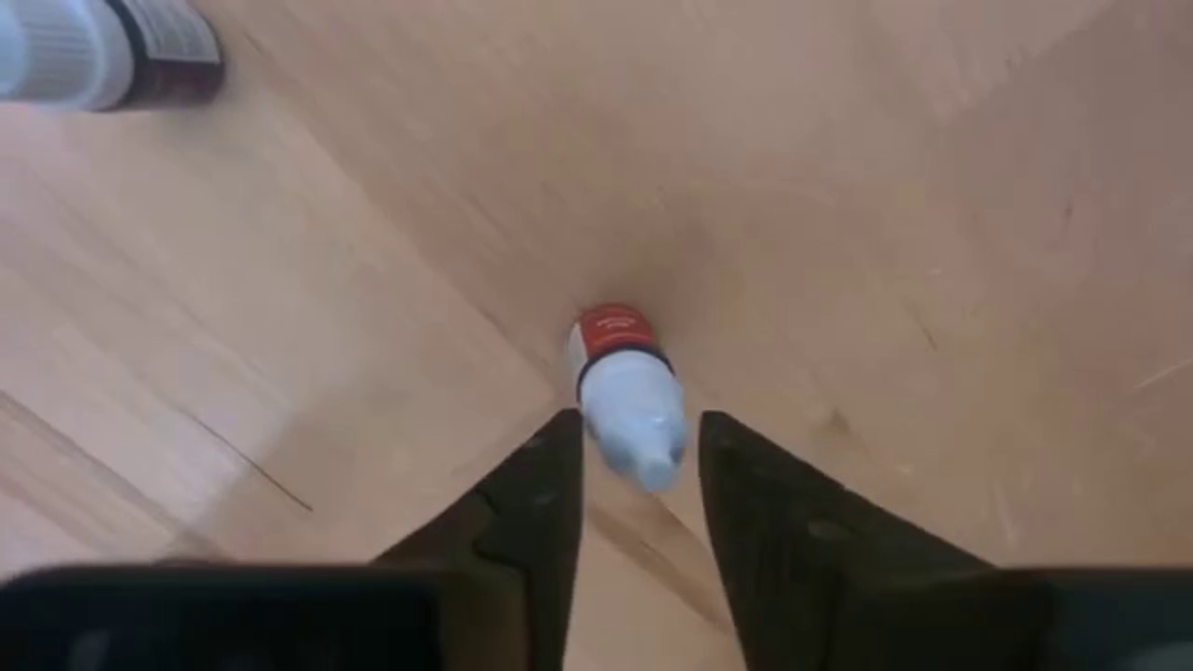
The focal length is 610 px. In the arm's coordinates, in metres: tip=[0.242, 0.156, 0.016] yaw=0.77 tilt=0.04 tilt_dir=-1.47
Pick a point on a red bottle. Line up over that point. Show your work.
Red bottle: pixel (625, 388)
Spot straight below the gripper: (656, 439)
Gap right in the picture ~ -0.006 m
Gap up in the picture ~ 0.011 m
Picture right, in the arm's axes = (cos(yaw), sin(yaw)) = (cos(0.77), sin(0.77)) = (0.718, 0.696)
Picture up, in the arm's axes = (-sin(yaw), cos(yaw)) = (-0.696, 0.718)
Move = gap right * picture right + gap up * picture up = -0.006 * (0.718, 0.696) + 0.011 * (-0.696, 0.718) = (-0.012, 0.004) m
Goal = tip + move = (0.242, 0.156) + (-0.012, 0.004) = (0.230, 0.160) m
Distance to move = sqrt((-0.012)**2 + 0.004**2) = 0.013 m
Already lined up (within 0.02 m)? 0.013 < 0.02, so yes
